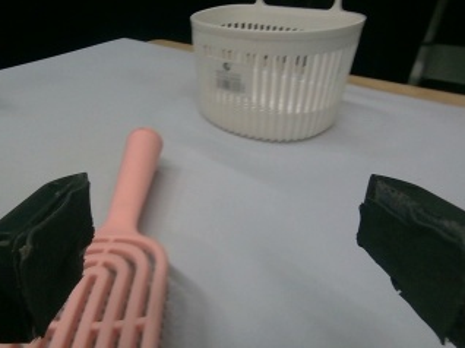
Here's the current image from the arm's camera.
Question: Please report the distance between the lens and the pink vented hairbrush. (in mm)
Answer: Roughly 131 mm

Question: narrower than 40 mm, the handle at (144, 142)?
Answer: Yes

